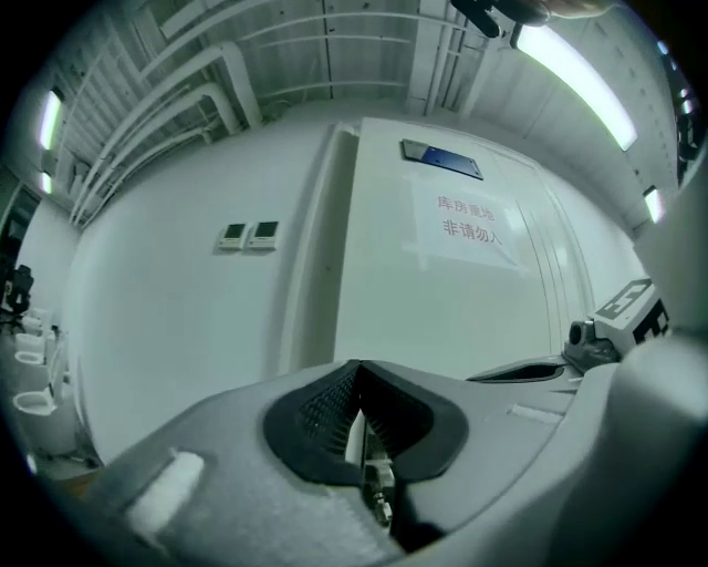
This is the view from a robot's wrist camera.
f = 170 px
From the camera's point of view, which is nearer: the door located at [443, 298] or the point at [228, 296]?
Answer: The door located at [443, 298]
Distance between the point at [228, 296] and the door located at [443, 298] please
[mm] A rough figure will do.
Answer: 475 millimetres
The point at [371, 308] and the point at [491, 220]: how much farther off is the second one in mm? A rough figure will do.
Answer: 87 millimetres
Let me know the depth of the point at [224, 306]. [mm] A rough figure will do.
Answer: 342 millimetres
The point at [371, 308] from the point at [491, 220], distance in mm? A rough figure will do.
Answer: 407 millimetres
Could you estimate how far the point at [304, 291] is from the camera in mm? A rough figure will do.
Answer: 343 millimetres
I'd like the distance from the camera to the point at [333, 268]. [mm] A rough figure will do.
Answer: 361 millimetres
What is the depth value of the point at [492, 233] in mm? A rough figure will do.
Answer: 349 millimetres
